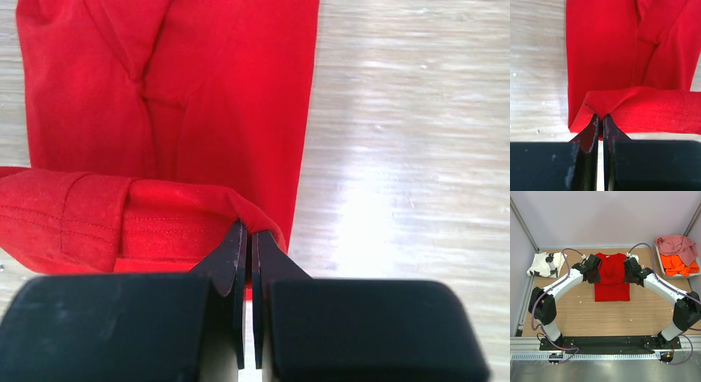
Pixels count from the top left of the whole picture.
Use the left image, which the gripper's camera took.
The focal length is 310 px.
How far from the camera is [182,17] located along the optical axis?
247 mm

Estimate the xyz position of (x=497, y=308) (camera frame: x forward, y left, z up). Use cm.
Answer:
(27.2, -21.2, -10.4)

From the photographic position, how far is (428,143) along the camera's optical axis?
25.5cm

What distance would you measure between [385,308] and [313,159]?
0.779 feet

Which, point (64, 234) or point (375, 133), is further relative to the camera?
point (375, 133)

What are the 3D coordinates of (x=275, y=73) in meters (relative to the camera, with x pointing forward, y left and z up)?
(0.247, -0.016, 0.093)

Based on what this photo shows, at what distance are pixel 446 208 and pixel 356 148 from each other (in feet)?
0.303

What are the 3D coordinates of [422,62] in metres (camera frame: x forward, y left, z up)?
(0.246, -0.132, 0.102)

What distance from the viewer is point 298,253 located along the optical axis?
278mm

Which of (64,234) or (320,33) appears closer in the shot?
(64,234)

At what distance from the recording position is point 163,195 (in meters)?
0.144

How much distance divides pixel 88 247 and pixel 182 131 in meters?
0.138

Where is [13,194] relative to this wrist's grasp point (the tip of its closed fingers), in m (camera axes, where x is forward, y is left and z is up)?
(0.003, 0.117, 0.016)

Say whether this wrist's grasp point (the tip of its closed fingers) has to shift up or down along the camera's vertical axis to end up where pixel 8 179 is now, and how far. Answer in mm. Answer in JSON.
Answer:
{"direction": "up", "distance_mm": 24}

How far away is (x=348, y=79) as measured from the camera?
252 millimetres

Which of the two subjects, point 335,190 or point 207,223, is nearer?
point 207,223

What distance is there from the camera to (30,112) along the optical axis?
0.266 metres

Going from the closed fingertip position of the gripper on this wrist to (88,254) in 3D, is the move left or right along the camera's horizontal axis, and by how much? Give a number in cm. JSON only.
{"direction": "left", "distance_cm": 7.6}

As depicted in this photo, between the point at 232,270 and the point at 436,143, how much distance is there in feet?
0.780

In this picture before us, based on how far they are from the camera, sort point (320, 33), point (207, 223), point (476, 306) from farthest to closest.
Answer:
point (476, 306) > point (320, 33) > point (207, 223)

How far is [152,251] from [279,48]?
186 millimetres

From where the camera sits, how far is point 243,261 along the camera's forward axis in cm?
9.3

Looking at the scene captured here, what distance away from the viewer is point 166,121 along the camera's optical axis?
0.858ft

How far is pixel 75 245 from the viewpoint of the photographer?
5.74 inches

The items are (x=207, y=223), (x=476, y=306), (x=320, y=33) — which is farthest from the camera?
(x=476, y=306)

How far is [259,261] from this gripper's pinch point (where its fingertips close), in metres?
0.058
